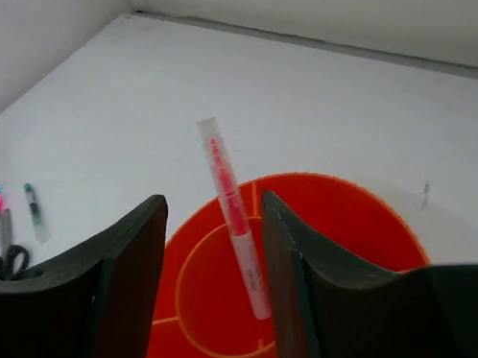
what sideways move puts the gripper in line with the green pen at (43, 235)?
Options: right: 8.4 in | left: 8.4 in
left: 8.4 in
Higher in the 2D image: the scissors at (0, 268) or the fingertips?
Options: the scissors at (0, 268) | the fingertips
the fingertips
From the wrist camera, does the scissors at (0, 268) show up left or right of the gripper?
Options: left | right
left
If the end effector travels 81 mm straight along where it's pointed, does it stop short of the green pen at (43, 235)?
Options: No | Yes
Yes
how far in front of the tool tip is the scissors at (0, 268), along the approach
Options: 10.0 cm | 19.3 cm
10.0 cm
